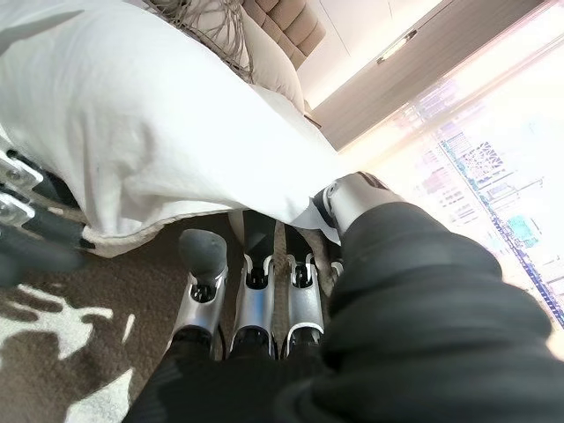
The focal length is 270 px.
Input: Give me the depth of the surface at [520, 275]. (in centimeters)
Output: 251 cm
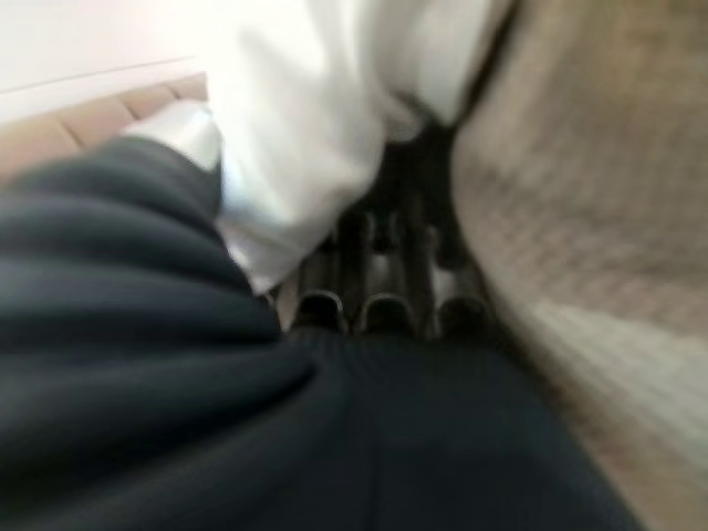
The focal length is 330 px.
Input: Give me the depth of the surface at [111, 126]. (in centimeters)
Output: 77 cm
